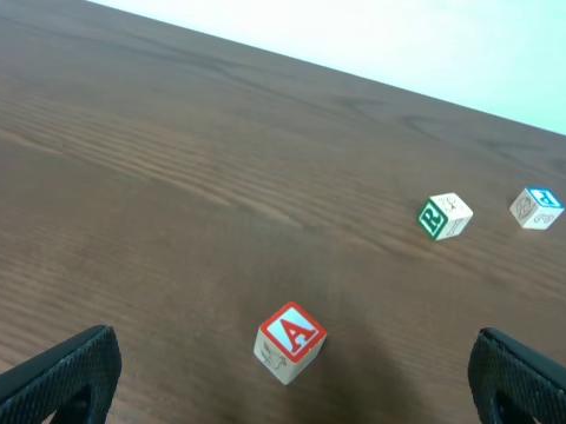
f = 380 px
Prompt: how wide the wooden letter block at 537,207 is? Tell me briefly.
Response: Looks like 4 centimetres.

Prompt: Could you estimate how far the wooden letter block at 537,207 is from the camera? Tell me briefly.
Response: 36 centimetres, roughly.

